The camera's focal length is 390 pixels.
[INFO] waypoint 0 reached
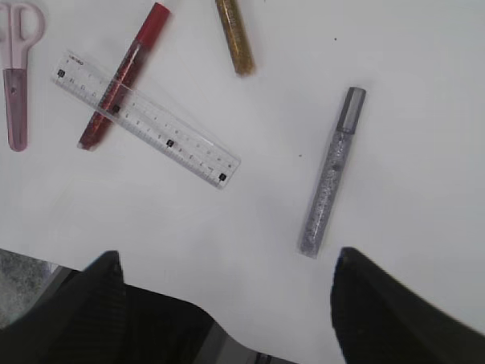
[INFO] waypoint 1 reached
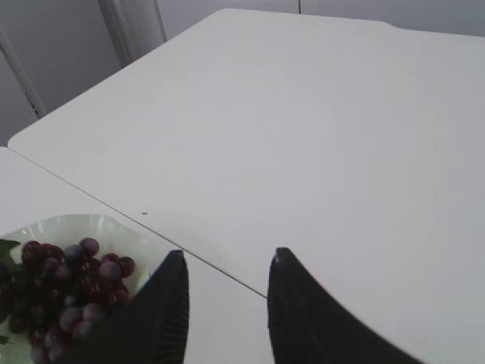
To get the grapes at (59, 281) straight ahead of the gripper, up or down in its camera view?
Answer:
To face the grapes at (59, 281) head-on, the arm should shift in its camera frame down.
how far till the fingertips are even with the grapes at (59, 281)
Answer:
The remaining forward travel before the fingers are even with the grapes at (59, 281) is 18.3 centimeters.
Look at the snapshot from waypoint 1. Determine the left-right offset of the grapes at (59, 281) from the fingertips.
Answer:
I need to move sideways to line up with the grapes at (59, 281), and the move is 14.2 centimeters left.
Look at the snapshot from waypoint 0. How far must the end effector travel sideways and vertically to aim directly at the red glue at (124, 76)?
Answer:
To center the red glue at (124, 76) on the tool axis, the gripper moves 7.5 centimeters left and 1.7 centimeters up.
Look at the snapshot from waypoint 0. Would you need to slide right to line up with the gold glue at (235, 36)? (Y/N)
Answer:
Y.
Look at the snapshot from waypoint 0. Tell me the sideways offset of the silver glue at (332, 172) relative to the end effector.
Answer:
The lateral move that lines the hand up with the silver glue at (332, 172) is 8.1 centimeters right.
